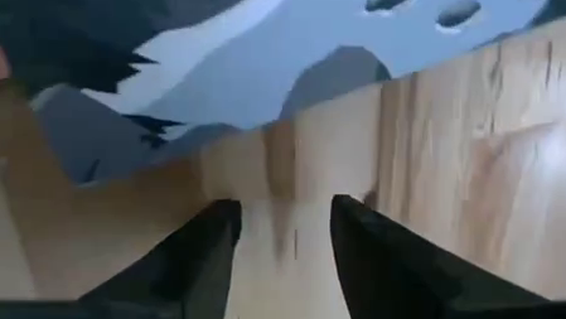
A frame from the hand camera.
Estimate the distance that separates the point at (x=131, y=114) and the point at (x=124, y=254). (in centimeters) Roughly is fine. 4 cm.
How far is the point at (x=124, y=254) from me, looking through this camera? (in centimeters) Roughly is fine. 10 cm.
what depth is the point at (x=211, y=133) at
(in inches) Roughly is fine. 3 in.
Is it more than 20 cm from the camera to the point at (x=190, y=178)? No.
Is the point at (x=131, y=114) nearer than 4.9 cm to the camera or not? No.
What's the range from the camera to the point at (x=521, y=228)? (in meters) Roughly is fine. 0.15 m.
